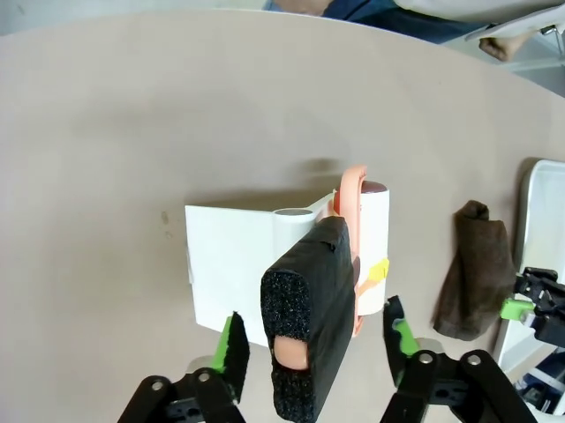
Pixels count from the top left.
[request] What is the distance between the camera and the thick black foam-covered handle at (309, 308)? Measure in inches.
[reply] The thick black foam-covered handle at (309, 308) sits about 4.4 in away.
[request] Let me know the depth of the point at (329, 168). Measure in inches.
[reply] Approximately 11.0 in.
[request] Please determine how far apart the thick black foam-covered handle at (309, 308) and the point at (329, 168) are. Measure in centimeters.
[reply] Looks like 18.5 cm.
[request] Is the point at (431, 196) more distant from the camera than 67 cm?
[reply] No
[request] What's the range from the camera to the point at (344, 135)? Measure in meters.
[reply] Close to 0.278 m.
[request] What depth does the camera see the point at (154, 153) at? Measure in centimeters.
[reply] It's 23.0 cm away.
